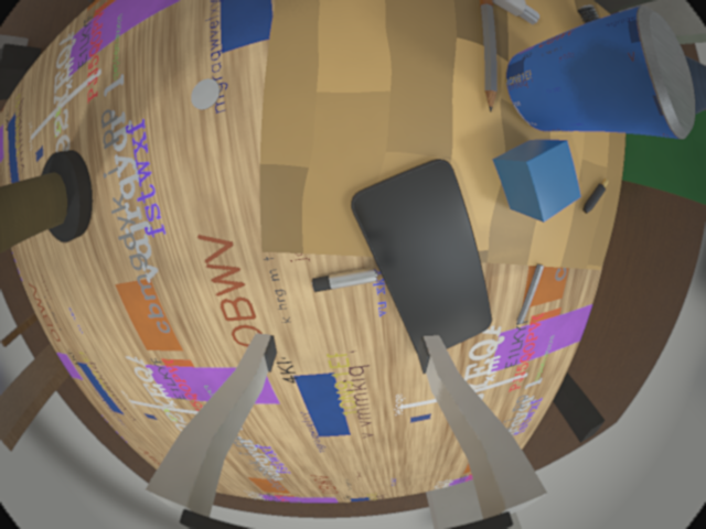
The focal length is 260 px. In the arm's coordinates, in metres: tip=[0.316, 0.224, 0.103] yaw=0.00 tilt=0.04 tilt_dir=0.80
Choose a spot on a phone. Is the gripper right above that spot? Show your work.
Phone: at (426, 251)
Going straight down, the gripper lands at: (345, 286)
Offset right in the picture ≈ 0.054 m
Offset up in the picture ≈ 0.030 m
Picture right, in the arm's axes = (cos(yaw), sin(yaw)) = (cos(0.00), sin(0.00)) = (1.000, 0.000)
Picture up, in the arm's axes = (-sin(yaw), cos(yaw)) = (0.000, 1.000)
Move = offset right × picture right + offset up × picture up = 0.054 × (1.000, 0.000) + 0.030 × (0.000, 1.000) = (0.054, 0.030) m
New position = tip + move = (0.316, 0.224) + (0.054, 0.030) = (0.370, 0.254) m
Length of the move = √(0.054² + 0.030²) = 0.062 m
Lined up (within 0.02 m)? 0.062 ≥ 0.02, so no
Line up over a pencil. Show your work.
Pencil: at (489, 52)
Going straight down, the gripper lands at: (345, 286)
Offset right in the picture ≈ 0.095 m
Offset up in the picture ≈ 0.176 m
Picture right, in the arm's axes = (cos(yaw), sin(yaw)) = (cos(0.00), sin(0.00)) = (1.000, 0.000)
Picture up, in the arm's axes = (-sin(yaw), cos(yaw)) = (0.000, 1.000)
Move = offset right × picture right + offset up × picture up = 0.095 × (1.000, 0.000) + 0.176 × (0.000, 1.000) = (0.095, 0.176) m
New position = tip + move = (0.316, 0.224) + (0.095, 0.176) = (0.411, 0.400) m
Length of the move = √(0.095² + 0.176²) = 0.200 m
Already lined up (within 0.02 m)? 0.200 ≥ 0.02, so no
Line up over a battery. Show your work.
Battery: at (344, 280)
Going straight down, the gripper lands at: (345, 286)
Offset right in the picture ≈ -0.001 m
Offset up in the picture ≈ 0.009 m
Picture right, in the arm's axes = (cos(yaw), sin(yaw)) = (cos(0.00), sin(0.00)) = (1.000, 0.000)
Picture up, in the arm's axes = (-sin(yaw), cos(yaw)) = (0.000, 1.000)
Move = offset right × picture right + offset up × picture up = -0.001 × (1.000, 0.000) + 0.009 × (0.000, 1.000) = (-0.001, 0.009) m
New position = tip + move = (0.316, 0.224) + (-0.001, 0.009) = (0.315, 0.233) m
Length of the move = √((-0.001)² + 0.009²) = 0.009 m
Already lined up (within 0.02 m)? 0.009 < 0.02, so yes
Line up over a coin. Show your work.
Coin: at (205, 94)
Going straight down, the gripper lands at: (345, 286)
Offset right in the picture ≈ -0.096 m
Offset up in the picture ≈ 0.142 m
Picture right, in the arm's axes = (cos(yaw), sin(yaw)) = (cos(0.00), sin(0.00)) = (1.000, 0.000)
Picture up, in the arm's axes = (-sin(yaw), cos(yaw)) = (0.000, 1.000)
Move = offset right × picture right + offset up × picture up = -0.096 × (1.000, 0.000) + 0.142 × (0.000, 1.000) = (-0.096, 0.142) m
New position = tip + move = (0.316, 0.224) + (-0.096, 0.142) = (0.220, 0.366) m
Length of the move = √((-0.096)² + 0.142²) = 0.171 m
Already lined up (within 0.02 m)? 0.171 ≥ 0.02, so no
